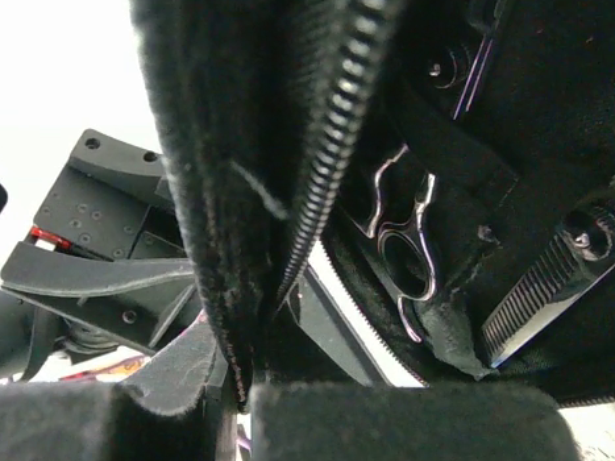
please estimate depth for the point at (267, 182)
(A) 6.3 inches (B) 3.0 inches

(B) 3.0 inches

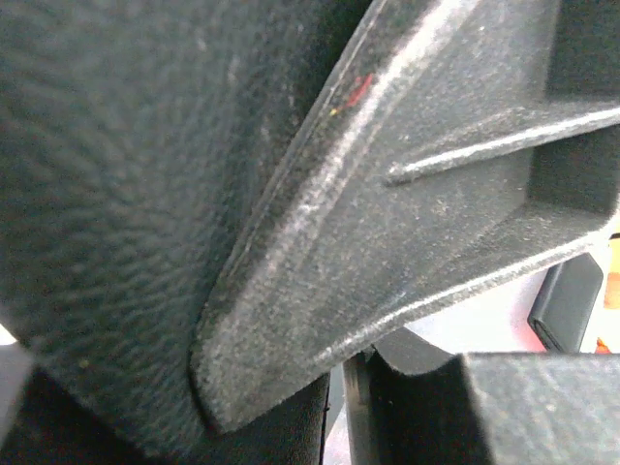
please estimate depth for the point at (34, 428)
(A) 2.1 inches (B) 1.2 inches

(B) 1.2 inches

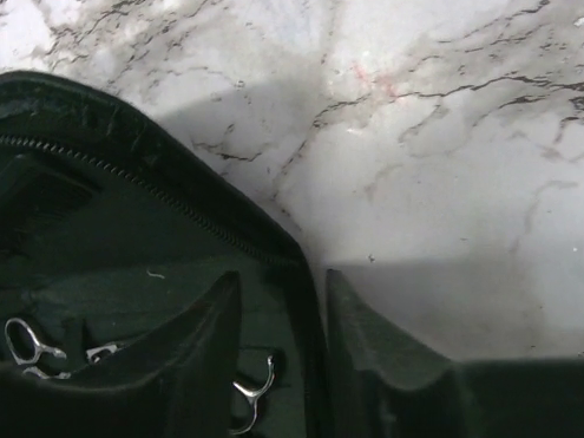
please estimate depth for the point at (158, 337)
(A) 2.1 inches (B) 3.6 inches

(B) 3.6 inches

